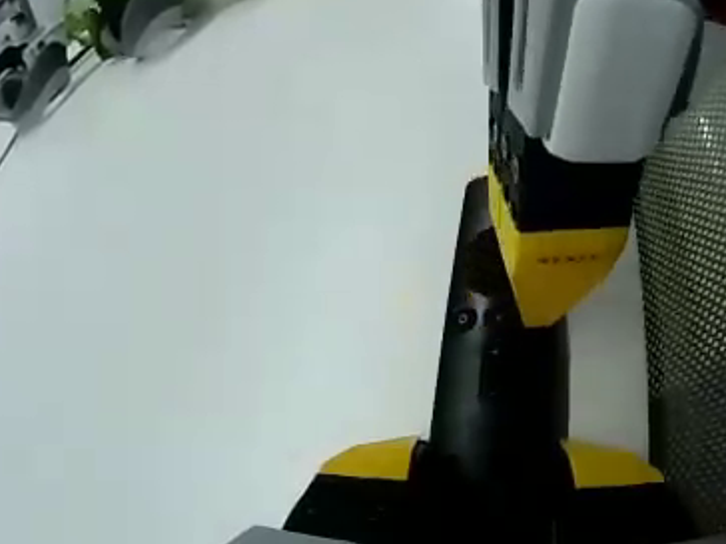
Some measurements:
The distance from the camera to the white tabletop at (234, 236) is 8.0 inches.
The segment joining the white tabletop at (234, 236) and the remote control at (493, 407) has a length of 5.7 inches.
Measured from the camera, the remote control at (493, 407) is 4.5 inches away.
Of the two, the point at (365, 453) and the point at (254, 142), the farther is the point at (254, 142).
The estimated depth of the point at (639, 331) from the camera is 5.0 inches.
